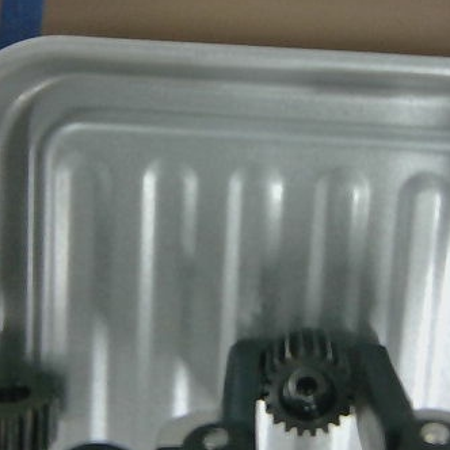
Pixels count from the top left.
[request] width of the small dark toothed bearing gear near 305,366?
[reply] 2.0 centimetres.
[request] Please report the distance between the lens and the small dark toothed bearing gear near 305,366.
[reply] 14.3 centimetres.
